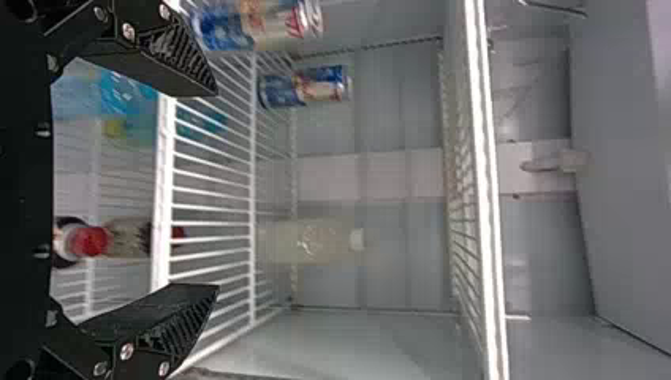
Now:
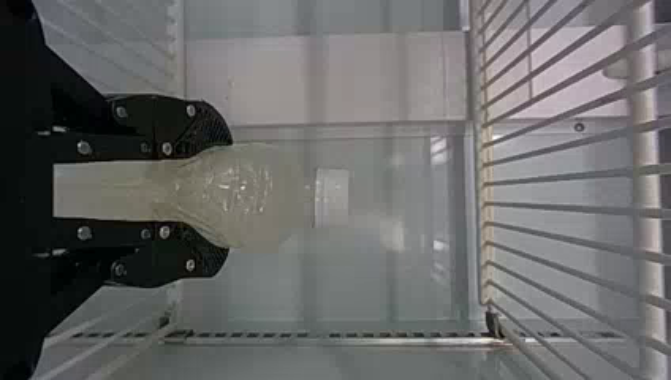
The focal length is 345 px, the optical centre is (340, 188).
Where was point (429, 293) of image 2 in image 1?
[429, 291]
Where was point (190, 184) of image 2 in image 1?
[312, 237]
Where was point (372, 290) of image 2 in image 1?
[397, 288]
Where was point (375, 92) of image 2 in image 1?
[394, 182]
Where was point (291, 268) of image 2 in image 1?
[353, 275]
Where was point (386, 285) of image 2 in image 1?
[405, 286]
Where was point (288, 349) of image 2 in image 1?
[351, 313]
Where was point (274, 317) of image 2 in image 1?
[344, 301]
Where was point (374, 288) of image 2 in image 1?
[398, 287]
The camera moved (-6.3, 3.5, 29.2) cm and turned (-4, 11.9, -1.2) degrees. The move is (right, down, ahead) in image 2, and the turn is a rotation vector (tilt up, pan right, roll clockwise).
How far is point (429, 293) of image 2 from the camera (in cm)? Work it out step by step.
Match in image 1: (429, 291)
Lens distortion: small
With the camera's turn undone = (429, 291) rotated by (4, -11.9, 1.2) degrees = (353, 264)
Disparity in x = 353 - 429 = -76 px
Pixels from centre = 353 - 340 = 13 px
Depth = (focal length * move right - pixels from centre * move ahead) / disparity = (345 * (-6.3) - 13 * 29.2) / (-76) = (-2173.5 - 379.6) / (-76) = -2553.1 / (-76) = 33.6 cm
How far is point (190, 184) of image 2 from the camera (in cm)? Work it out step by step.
Match in image 1: (312, 237)
Lens distortion: small
With the camera's turn undone = (312, 237) rotated by (4, -11.9, 1.2) degrees = (237, 213)
Disparity in x = 237 - 190 = 47 px
Pixels from centre = 237 - 340 = -103 px
Depth = (focal length * move right - pixels from centre * move ahead) / disparity = (345 * (-6.3) - (-103) * 29.2) / 47 = (-2173.5 - (-3007.6)) / 47 = 834.1 / 47 = 17.7 cm
